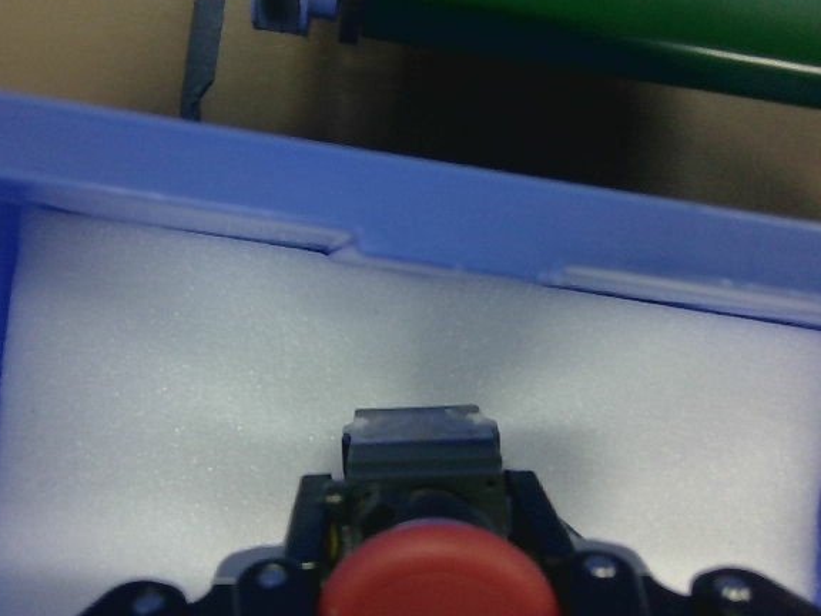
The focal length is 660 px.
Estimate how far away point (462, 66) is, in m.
0.231
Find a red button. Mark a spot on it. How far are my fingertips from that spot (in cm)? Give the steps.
Where the fingertips would meet: at (416, 514), depth ≈ 16.0 cm
Red button: at (432, 566), depth ≈ 11.3 cm
Forward = object depth − fingertip depth = 11.3 − 16.0 = -4.7 cm
Right of the fingertips ≈ -0.1 cm
Down from the fingertips ≈ -0.8 cm
Straight-line distance = √(forward² + right² + down²) = √((-4.7)² + (-0.1)² + (-0.8)²) = 4.8 cm
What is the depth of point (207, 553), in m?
0.199
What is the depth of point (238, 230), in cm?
15.3
